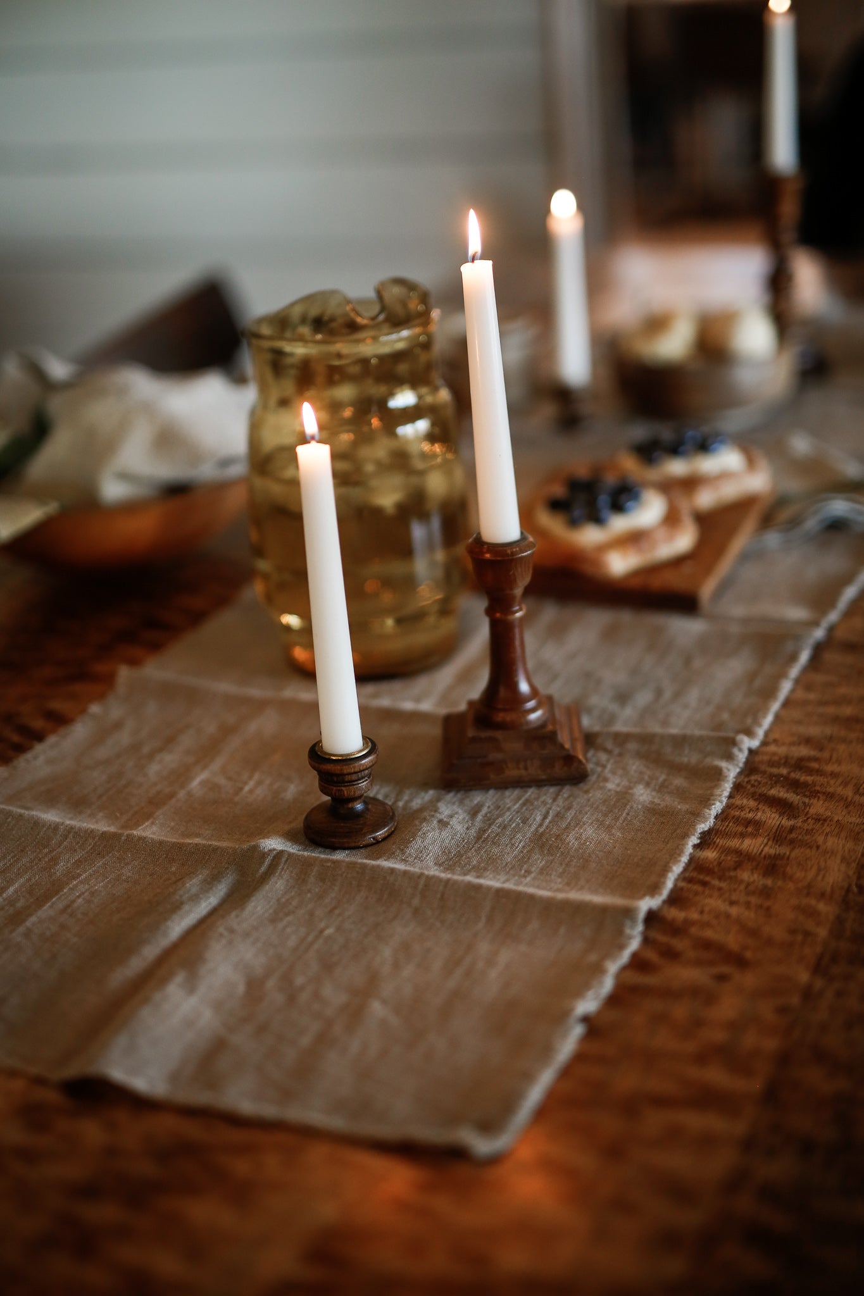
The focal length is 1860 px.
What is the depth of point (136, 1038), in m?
0.837
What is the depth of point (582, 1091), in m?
0.807
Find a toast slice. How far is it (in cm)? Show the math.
Pixel: (621, 539)
Opposite edges: (528, 528), (697, 536)
Size in the image = sqrt((697 - 528)^2 + (536 - 528)^2) = 169 px
True size: about 10.7 cm
Distance = focal length * true size / size in the image = 1860 * 10.7 / 169 = 117.8 cm
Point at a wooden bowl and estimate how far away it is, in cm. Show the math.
Pixel: (132, 529)
Opposite edges: (11, 552), (244, 505)
Size in the image = sqrt((244 - 11)^2 + (552 - 505)^2) = 238 px
True size: about 15.3 cm
Distance = focal length * true size / size in the image = 1860 * 15.3 / 238 = 119.6 cm
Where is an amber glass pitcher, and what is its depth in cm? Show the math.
Pixel: (369, 473)
Opposite edges: (338, 294), (385, 671)
Size in the image = sqrt((385 - 338)^2 + (671 - 294)^2) = 380 px
True size: about 21.8 cm
Distance = focal length * true size / size in the image = 1860 * 21.8 / 380 = 106.7 cm
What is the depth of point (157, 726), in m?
1.078
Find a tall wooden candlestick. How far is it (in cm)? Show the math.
Pixel: (511, 692)
Opposite edges: (500, 545), (516, 786)
Size in the image = sqrt((516 - 500)^2 + (786 - 545)^2) = 242 px
True size: about 12.8 cm
Distance = focal length * true size / size in the image = 1860 * 12.8 / 242 = 98.4 cm
